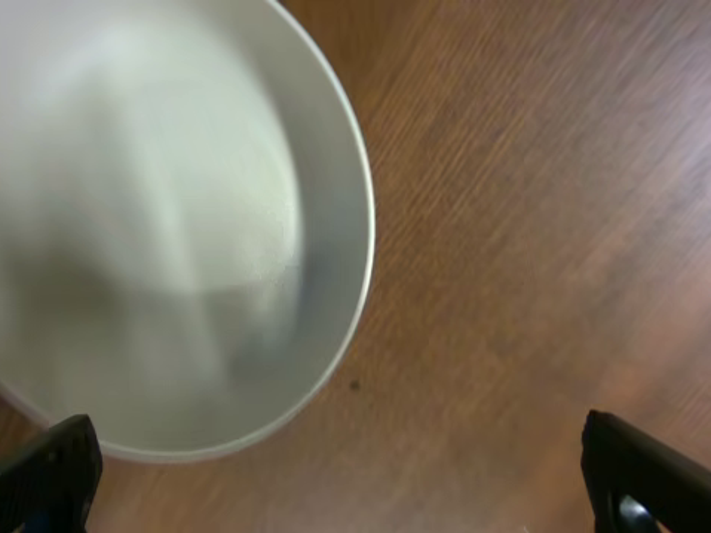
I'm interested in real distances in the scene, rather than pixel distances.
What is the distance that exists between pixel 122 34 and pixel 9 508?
211 millimetres

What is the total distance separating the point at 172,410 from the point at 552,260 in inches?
7.95

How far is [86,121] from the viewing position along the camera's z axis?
0.225 metres

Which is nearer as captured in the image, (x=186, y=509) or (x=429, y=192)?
(x=429, y=192)

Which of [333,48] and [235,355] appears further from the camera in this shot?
[235,355]

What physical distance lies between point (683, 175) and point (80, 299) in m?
0.280

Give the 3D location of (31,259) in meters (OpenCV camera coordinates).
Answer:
(-0.160, -0.004, 0.228)

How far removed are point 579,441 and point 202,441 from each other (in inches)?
7.28

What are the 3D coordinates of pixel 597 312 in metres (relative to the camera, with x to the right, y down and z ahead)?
(0.103, 0.020, 0.210)

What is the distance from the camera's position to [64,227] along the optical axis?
0.768 ft

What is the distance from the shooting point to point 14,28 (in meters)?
0.184

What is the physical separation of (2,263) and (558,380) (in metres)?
0.263

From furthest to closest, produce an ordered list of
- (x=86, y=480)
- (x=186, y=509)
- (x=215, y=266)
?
(x=186, y=509) > (x=215, y=266) > (x=86, y=480)

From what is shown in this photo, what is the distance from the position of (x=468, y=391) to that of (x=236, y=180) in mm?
145

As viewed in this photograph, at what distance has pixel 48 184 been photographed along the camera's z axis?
0.744ft

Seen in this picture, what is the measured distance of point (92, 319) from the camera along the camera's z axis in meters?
0.242

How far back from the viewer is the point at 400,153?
209 millimetres

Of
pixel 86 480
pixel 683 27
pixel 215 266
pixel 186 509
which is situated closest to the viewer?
pixel 86 480

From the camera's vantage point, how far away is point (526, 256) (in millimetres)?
209

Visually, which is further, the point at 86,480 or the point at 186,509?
the point at 186,509

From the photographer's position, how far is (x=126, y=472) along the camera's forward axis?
0.877ft

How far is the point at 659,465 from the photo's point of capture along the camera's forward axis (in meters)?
0.074

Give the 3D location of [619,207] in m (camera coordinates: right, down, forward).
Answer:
(0.107, -0.024, 0.200)
